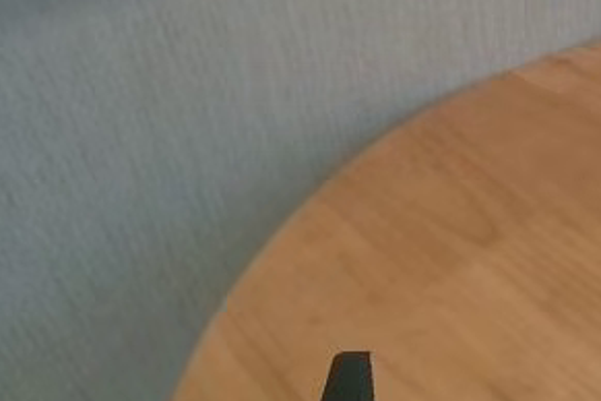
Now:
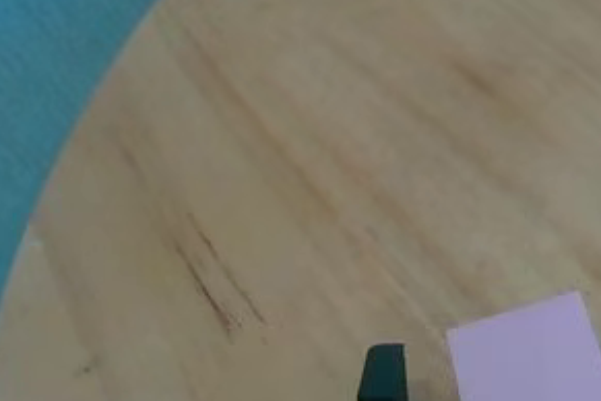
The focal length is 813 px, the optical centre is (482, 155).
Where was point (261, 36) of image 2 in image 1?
[318, 349]
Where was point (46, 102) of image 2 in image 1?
[58, 369]
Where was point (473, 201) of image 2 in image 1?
out of view
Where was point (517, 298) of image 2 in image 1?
out of view
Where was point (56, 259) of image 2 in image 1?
out of view
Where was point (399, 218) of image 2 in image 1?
out of view
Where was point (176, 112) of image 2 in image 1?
out of view
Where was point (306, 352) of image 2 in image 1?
out of view
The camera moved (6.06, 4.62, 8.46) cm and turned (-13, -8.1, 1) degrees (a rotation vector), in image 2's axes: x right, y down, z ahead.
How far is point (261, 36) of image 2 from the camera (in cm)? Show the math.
In image 1: (318, 349)
Lens distortion: small
Without the rotation = (318, 349) rotated by (13, 8.1, -1) degrees = (440, 161)
Disparity in x = 440 - 261 = 179 px
Pixels from centre = 440 - 482 = -42 px
Depth = (focal length * move right - pixels from centre * move ahead) / disparity = (813 * 6.06 - (-42) * 8.46) / 179 = (4926.78 - (-355.32)) / 179 = 5282.1 / 179 = 29.5 cm
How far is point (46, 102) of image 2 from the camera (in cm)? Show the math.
In image 1: (58, 369)
Lens distortion: small
Without the rotation = (58, 369) rotated by (13, 8.1, -1) degrees = (208, 179)
Disparity in x = 208 - 46 = 162 px
Pixels from centre = 208 - 482 = -274 px
Depth = (focal length * move right - pixels from centre * move ahead) / disparity = (813 * 6.06 - (-274) * 8.46) / 162 = (4926.78 - (-2318.04)) / 162 = 7244.82 / 162 = 44.7 cm
